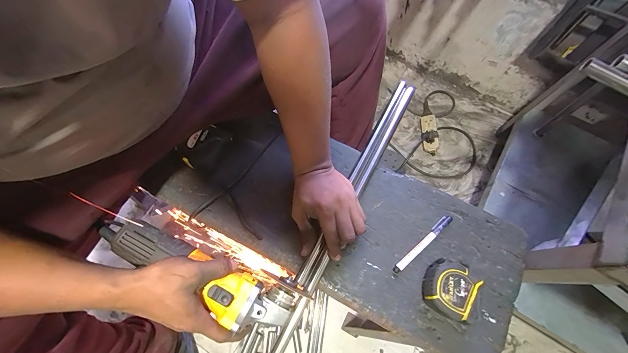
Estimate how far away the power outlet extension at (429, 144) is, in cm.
95.4
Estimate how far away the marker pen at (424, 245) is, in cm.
44.4
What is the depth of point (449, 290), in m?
0.384
